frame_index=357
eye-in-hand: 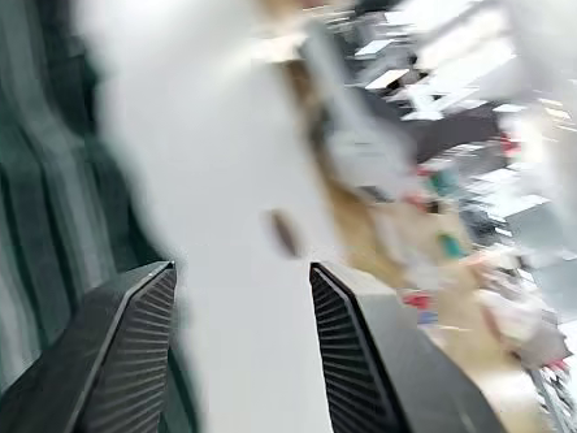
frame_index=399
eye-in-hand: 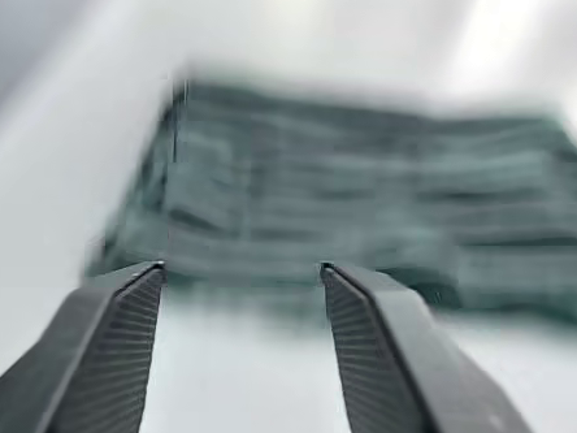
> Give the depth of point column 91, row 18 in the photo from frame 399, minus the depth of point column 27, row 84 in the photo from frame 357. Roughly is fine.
26 cm
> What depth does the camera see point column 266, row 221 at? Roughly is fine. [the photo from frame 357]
31 cm
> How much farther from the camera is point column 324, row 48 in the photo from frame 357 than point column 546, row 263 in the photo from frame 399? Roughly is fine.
29 cm
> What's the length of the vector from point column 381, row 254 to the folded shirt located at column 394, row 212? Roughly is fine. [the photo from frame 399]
4 cm
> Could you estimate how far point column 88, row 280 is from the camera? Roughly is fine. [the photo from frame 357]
16 cm
